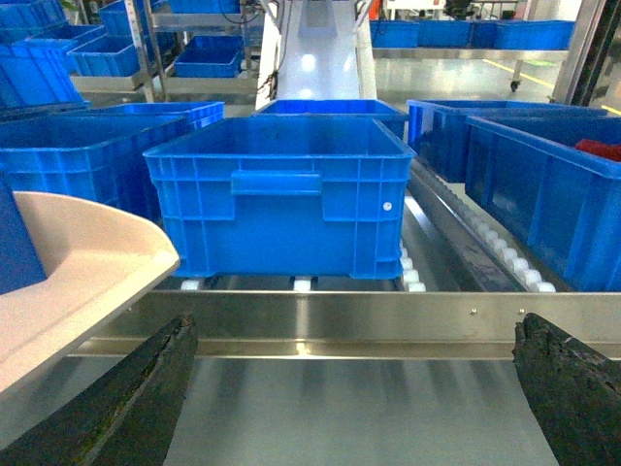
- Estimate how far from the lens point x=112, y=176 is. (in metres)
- ~0.536 m.
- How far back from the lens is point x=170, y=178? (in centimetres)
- ~45.3 cm.
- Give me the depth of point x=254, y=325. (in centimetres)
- ~46.7 cm.
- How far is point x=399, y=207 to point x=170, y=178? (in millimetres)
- ~273 mm.
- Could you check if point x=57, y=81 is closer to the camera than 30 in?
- No.
